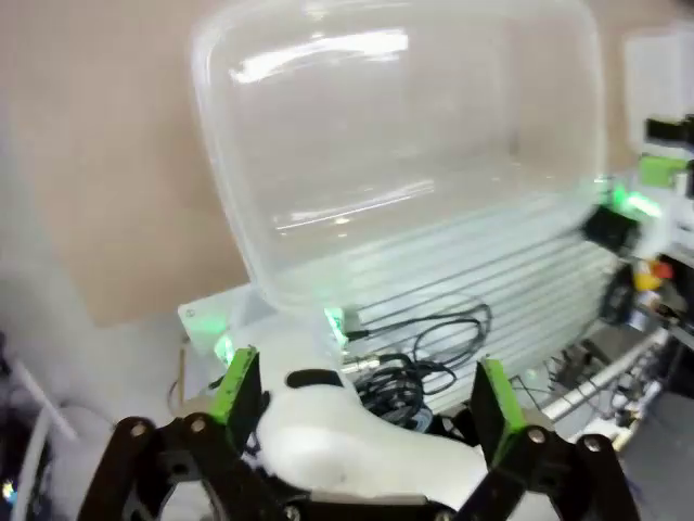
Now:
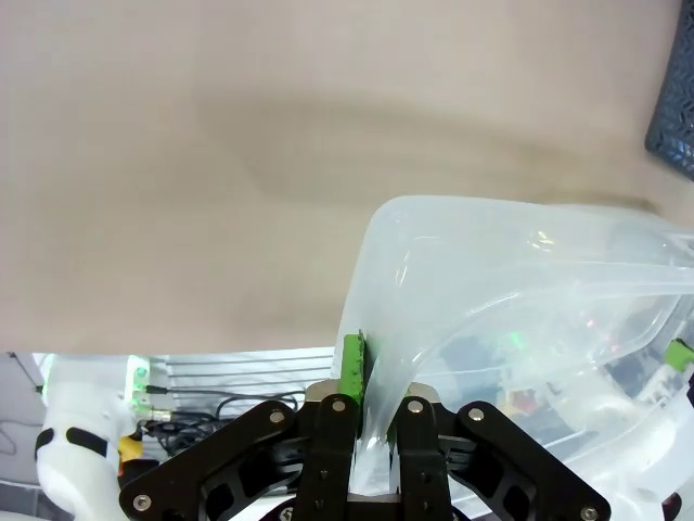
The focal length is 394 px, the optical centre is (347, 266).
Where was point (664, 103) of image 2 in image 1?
out of view
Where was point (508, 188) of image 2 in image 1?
[608, 25]
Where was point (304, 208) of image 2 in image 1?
[500, 46]
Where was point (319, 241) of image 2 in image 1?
[515, 75]
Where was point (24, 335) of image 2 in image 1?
[236, 257]
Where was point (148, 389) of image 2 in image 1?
[348, 336]
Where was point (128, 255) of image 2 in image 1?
[370, 108]
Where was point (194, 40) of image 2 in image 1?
out of view
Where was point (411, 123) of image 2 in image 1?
out of view
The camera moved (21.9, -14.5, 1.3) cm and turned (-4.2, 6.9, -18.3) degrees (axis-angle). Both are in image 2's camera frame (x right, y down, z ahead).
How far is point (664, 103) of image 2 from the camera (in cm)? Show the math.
In image 1: out of view, so can't triangulate
Depth by eye ~ 33.8 cm
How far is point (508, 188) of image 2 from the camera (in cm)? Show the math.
In image 1: (608, 25)
Lens distortion: too large to triangulate
Depth by eye ~ 37.1 cm
